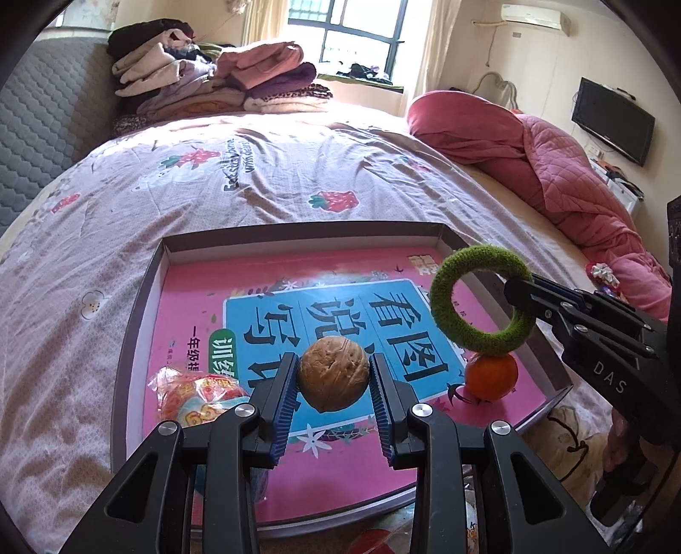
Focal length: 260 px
| the surface at (324,204) depth | 13 in |
| the surface at (314,360) depth | 4 in |
| the surface at (330,474) depth | 5 in |
| the surface at (479,177) depth | 24 in |
| the surface at (115,361) depth | 5 in |
